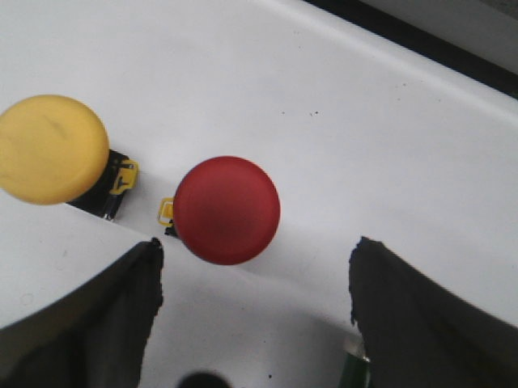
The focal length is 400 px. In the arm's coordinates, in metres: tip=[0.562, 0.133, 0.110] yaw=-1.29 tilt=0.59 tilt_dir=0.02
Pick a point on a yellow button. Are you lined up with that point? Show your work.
Yellow button: at (54, 149)
Where the gripper would land: (220, 277)
Gap right in the picture ≈ -0.066 m
Gap up in the picture ≈ 0.043 m
Picture right, in the arm's axes = (cos(yaw), sin(yaw)) = (cos(-1.29), sin(-1.29)) = (0.277, -0.961)
Picture up, in the arm's axes = (-sin(yaw), cos(yaw)) = (0.961, 0.277)
Move = gap right × picture right + gap up × picture up = -0.066 × (0.277, -0.961) + 0.043 × (0.961, 0.277) = (0.023, 0.075) m
Goal = tip + move = (0.562, 0.133) + (0.023, 0.075) = (0.585, 0.208) m
Distance to move = √(0.023² + 0.075²) = 0.078 m
Lined up (within 0.02 m)? 0.078 ≥ 0.02, so no
